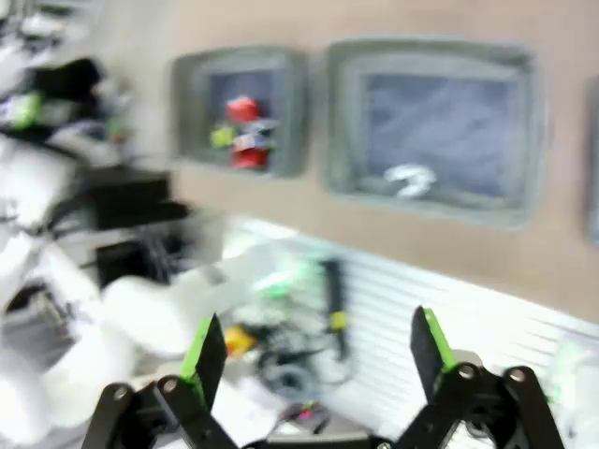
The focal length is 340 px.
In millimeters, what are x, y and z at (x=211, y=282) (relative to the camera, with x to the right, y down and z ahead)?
(-180, 105, 696)

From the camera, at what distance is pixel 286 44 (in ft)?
1.787

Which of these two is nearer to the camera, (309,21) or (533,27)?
(533,27)

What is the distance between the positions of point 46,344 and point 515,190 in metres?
4.648

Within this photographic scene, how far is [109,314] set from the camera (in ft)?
1.874

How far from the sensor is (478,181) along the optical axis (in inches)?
16.48

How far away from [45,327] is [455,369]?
4.982m

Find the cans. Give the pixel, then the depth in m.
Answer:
[242,131], 0.551 m

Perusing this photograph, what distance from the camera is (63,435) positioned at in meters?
2.315

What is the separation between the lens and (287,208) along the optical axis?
62.2cm

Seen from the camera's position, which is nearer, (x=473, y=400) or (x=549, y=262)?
(x=473, y=400)

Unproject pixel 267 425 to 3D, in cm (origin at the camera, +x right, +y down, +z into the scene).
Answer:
(-8.3, 52.2, 83.3)

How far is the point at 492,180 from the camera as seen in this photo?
40.5 centimetres

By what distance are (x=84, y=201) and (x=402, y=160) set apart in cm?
155.3

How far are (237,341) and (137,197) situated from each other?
1104 millimetres

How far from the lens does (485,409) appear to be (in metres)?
0.085

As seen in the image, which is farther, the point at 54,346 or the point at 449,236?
the point at 54,346

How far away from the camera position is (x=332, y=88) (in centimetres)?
45.9
